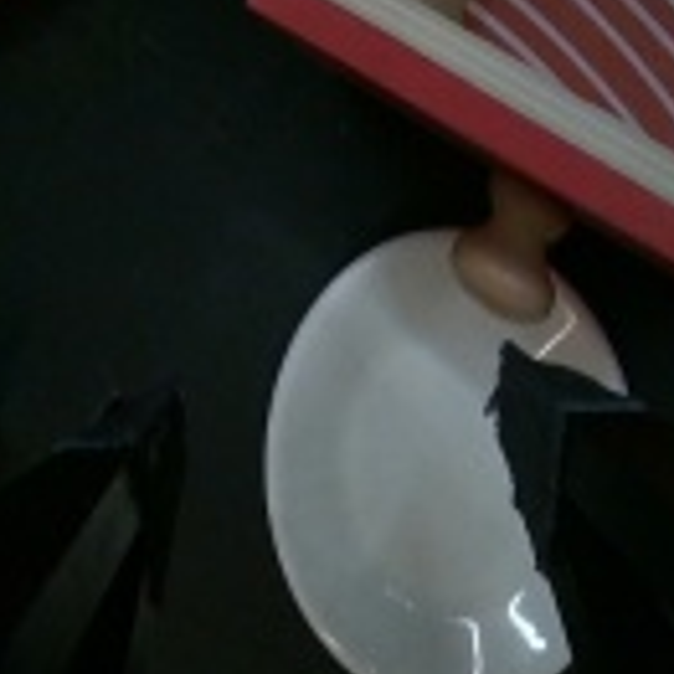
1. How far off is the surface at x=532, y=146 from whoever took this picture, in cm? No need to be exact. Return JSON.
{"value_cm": 14}
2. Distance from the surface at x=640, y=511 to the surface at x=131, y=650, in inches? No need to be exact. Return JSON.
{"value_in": 3}
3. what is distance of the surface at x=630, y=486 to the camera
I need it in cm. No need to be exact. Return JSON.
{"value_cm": 10}
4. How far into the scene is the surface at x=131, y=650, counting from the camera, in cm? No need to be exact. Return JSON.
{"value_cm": 11}
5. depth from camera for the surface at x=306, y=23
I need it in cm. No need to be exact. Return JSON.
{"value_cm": 14}
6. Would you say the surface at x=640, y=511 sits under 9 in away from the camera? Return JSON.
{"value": true}
